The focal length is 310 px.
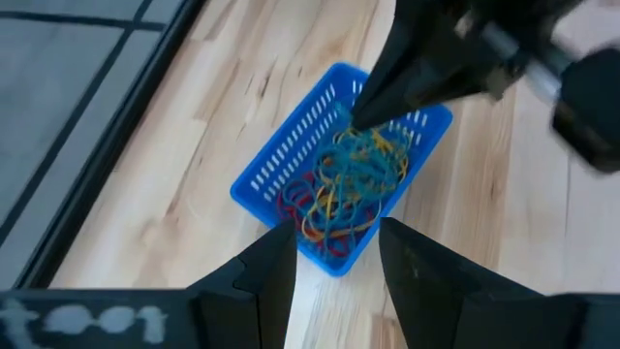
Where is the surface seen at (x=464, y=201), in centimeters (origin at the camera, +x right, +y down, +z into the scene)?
(13.0, 2.0, 26.7)

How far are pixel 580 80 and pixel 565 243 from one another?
18.6 cm

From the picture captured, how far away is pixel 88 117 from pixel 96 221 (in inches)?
64.00

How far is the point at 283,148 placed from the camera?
275 millimetres

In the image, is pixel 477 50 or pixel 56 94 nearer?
pixel 477 50

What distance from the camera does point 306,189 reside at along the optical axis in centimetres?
29.3

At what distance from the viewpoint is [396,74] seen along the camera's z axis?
16.8 cm

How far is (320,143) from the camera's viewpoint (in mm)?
307

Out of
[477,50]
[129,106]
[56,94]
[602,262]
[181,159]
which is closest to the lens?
[477,50]

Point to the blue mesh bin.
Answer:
(290, 159)

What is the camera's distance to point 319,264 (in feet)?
0.702

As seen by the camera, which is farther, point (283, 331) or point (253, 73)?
point (253, 73)

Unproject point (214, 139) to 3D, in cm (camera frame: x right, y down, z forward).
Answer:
(-10.8, -4.3, 34.8)

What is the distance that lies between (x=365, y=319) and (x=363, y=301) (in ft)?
0.043

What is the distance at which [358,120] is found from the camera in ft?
0.598

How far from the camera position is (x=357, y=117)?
0.183m

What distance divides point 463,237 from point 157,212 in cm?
29.4

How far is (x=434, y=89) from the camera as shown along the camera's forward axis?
0.165 metres
